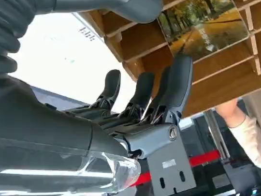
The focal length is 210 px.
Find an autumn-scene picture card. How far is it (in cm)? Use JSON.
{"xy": [204, 21], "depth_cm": 15.5}
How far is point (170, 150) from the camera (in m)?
1.097
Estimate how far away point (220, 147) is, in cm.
132.3
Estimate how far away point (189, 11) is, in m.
0.158
